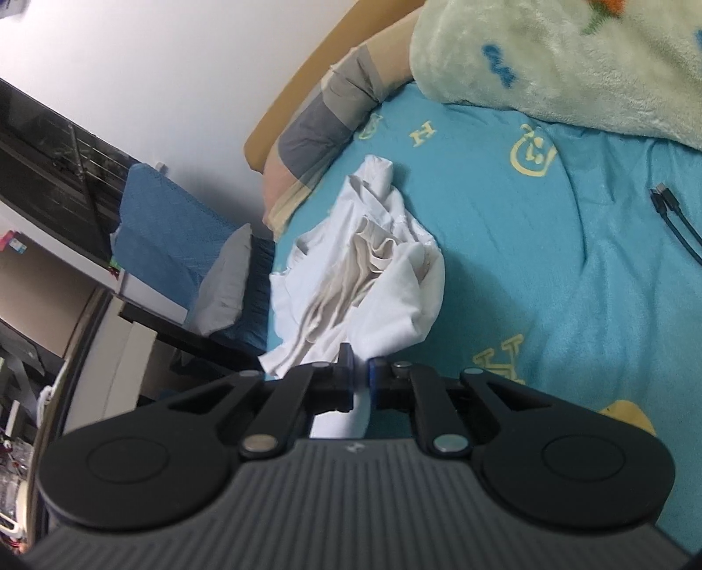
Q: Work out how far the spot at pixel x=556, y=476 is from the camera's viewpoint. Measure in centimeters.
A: The spot at pixel x=556, y=476 sits about 4.1 cm away.
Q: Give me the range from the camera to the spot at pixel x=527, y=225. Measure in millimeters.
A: About 240 mm.
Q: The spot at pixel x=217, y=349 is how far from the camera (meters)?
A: 0.867 m or so.
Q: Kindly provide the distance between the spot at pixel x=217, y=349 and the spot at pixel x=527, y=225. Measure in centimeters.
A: Roughly 86.8 cm in a straight line.
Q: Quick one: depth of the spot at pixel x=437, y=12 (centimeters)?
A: Its depth is about 28.5 cm.
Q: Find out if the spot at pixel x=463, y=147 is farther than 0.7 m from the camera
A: no
